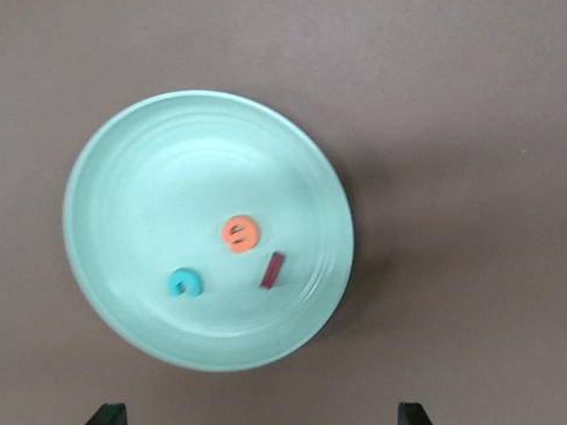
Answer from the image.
3.2 inches of clearance, enough for the green plate at [186, 161]?
a) Yes
b) No
Answer: b
Checking: how far is the green plate at [186, 161] from my camera right now?
a) 12.3 inches
b) 37.9 inches
c) 21.6 inches
Answer: a
